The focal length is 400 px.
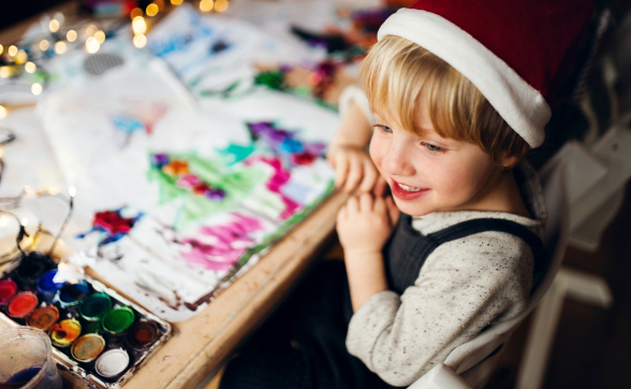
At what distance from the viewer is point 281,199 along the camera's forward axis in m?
0.71

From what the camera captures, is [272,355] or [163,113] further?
[163,113]

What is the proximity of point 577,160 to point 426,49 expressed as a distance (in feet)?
1.65

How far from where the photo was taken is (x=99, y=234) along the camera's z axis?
2.03 ft

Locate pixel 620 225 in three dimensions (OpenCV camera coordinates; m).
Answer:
(1.35, 0.13, 1.78)

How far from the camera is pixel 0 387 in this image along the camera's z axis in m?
0.39

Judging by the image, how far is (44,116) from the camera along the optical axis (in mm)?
832

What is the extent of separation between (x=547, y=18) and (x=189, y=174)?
0.59 m

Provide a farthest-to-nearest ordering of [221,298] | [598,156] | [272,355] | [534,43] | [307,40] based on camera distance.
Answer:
[307,40], [598,156], [272,355], [221,298], [534,43]

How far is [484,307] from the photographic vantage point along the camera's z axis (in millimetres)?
497

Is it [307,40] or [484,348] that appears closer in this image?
[484,348]

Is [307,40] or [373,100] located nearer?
[373,100]

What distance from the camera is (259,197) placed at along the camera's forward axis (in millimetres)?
709

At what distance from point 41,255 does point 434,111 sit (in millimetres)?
568

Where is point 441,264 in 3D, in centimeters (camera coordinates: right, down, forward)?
(17, 9, 53)

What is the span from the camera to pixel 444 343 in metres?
0.50

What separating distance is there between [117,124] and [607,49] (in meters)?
1.21

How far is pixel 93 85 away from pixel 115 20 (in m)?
0.35

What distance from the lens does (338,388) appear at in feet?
2.06

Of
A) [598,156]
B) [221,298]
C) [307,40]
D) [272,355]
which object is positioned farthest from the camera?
[307,40]

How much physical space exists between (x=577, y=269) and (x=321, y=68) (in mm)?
1281

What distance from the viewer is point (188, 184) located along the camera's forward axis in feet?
2.36

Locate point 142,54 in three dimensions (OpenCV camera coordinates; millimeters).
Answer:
(-439, -355, 1025)
